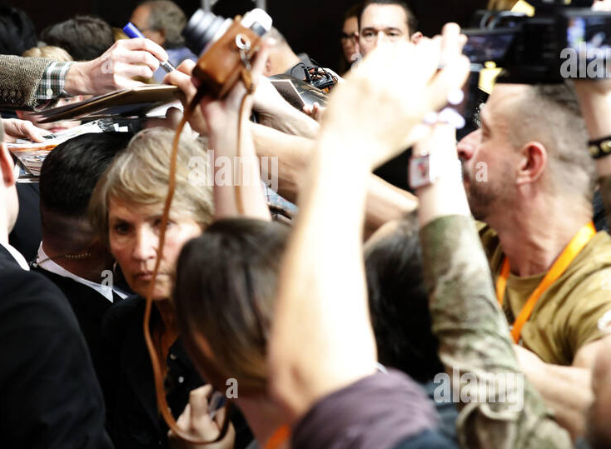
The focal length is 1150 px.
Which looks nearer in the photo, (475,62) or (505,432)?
(505,432)

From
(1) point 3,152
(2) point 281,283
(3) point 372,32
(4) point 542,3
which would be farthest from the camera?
(3) point 372,32

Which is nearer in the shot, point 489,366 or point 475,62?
point 489,366

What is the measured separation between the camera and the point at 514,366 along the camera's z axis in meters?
1.07

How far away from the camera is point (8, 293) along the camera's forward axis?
141 cm

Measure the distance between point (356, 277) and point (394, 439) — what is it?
117 mm

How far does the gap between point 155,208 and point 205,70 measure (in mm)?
535

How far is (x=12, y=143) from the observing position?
7.41 ft

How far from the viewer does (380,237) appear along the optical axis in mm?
1354

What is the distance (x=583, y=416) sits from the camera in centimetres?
138

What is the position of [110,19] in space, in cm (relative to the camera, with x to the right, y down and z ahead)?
(-101, -106, 588)

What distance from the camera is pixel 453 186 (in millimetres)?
1106

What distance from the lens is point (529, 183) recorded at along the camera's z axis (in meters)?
1.72

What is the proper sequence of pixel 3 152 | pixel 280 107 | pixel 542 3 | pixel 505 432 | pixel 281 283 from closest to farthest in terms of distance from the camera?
pixel 281 283 < pixel 505 432 < pixel 542 3 < pixel 3 152 < pixel 280 107

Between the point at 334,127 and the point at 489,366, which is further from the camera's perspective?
the point at 489,366

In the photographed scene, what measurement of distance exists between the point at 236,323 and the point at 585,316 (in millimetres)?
692

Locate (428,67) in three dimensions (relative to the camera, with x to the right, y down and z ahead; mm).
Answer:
(103, -133, 976)

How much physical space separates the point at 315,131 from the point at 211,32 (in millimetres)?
428

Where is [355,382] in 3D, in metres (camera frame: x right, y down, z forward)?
(0.04, 0.11, 0.82)

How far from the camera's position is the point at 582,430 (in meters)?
1.40

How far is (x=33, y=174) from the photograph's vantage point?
2440 millimetres

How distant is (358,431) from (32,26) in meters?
3.61

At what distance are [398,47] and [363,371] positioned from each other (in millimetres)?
306
